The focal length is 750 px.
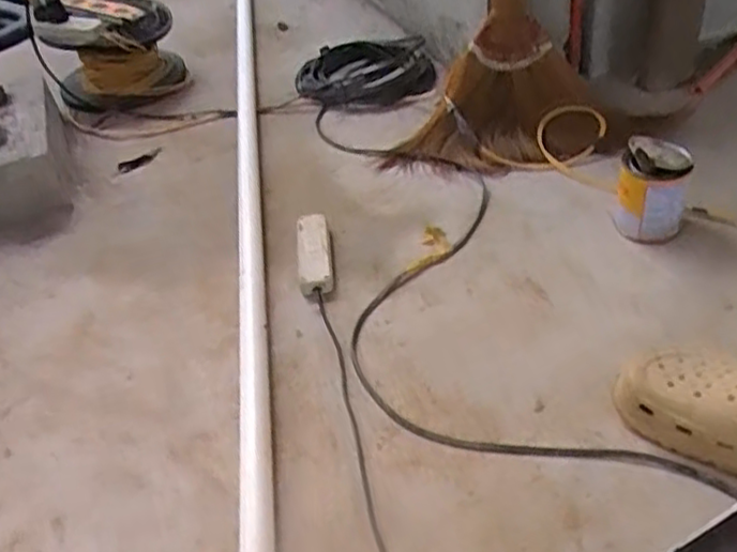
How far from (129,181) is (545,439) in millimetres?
831

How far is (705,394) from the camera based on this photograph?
0.710 metres

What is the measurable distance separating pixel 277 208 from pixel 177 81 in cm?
51.1

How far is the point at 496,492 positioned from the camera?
2.375 ft

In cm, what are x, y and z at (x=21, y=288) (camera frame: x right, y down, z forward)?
(-47.3, 1.7, 102.2)

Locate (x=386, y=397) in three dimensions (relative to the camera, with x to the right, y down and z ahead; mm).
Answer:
(19, 134, 826)

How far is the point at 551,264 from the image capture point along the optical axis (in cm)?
96.2

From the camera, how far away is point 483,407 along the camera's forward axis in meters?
0.798

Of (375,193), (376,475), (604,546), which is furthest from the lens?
(375,193)

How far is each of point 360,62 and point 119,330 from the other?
763mm

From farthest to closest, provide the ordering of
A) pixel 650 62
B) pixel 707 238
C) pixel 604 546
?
pixel 650 62 > pixel 707 238 > pixel 604 546

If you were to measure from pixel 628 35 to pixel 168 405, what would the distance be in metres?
0.998

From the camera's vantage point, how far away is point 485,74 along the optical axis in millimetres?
1191

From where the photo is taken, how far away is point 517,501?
28.07 inches

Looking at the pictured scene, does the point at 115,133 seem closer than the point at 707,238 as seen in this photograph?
No

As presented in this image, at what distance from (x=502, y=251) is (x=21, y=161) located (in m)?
0.727

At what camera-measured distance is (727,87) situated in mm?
1248

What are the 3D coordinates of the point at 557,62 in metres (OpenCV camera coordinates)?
(0.298, -0.337, 1.185)

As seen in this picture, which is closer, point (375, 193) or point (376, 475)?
point (376, 475)

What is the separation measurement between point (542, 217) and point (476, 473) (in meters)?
0.431

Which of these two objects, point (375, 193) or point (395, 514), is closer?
point (395, 514)

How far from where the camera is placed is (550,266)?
0.960 meters

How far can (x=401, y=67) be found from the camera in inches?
54.26
